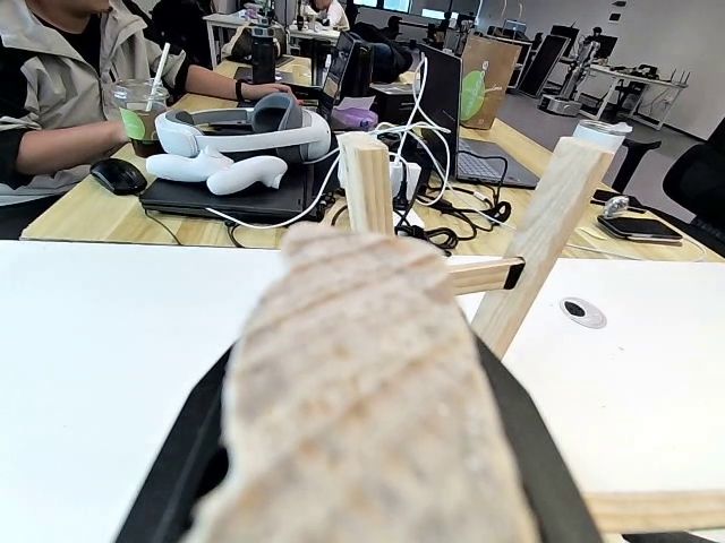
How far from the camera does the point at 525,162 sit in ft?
3.25

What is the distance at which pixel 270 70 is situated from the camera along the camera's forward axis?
1131mm

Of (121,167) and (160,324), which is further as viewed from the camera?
(121,167)

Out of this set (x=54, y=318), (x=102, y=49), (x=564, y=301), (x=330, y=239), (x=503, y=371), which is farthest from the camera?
(x=102, y=49)

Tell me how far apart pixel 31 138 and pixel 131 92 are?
264 mm

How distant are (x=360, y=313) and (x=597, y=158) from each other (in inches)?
6.27

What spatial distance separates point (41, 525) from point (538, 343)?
0.47 meters

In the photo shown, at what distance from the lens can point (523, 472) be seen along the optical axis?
5.1cm

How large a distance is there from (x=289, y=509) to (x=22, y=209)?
100.5 centimetres

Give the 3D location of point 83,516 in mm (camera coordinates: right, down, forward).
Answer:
(-184, 158, 226)

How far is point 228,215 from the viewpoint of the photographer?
0.53 meters

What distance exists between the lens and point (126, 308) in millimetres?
370

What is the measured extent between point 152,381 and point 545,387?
38.5 cm

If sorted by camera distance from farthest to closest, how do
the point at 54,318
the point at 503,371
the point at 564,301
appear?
the point at 564,301
the point at 54,318
the point at 503,371

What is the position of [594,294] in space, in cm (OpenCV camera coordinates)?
(34.6, 2.2, 50.8)

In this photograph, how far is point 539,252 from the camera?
190 millimetres

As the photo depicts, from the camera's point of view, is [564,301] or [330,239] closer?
[330,239]

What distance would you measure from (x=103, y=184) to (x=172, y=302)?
0.33 metres

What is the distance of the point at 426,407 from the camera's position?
0.06 meters

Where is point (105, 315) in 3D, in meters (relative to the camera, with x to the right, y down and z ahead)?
(-0.264, 0.037, 0.359)

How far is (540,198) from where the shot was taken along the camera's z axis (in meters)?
0.19

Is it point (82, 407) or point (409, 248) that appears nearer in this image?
point (409, 248)

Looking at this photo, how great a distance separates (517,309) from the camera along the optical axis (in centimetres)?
20.9
